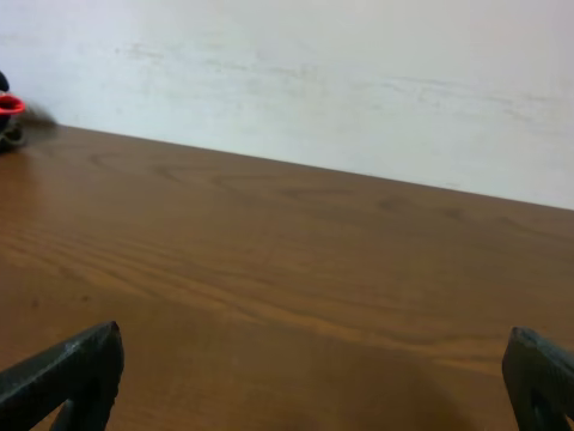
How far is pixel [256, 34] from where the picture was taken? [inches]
22.0in
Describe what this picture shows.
Two dark gripper fingers reach in from the lower corners over a mostly bare brown wood-grain surface, with a pale wall behind it and a partly visible red and black object at the far left.
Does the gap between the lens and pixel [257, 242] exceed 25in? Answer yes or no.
no
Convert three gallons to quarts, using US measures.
Three US gallons is 12 quarts.
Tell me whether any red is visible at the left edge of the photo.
Yes, there is a small bit of red at the left edge.
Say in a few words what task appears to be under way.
No clear task; the gripper holds nothing.
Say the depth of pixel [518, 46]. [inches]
18.6in
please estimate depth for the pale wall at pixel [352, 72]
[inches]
21.5in
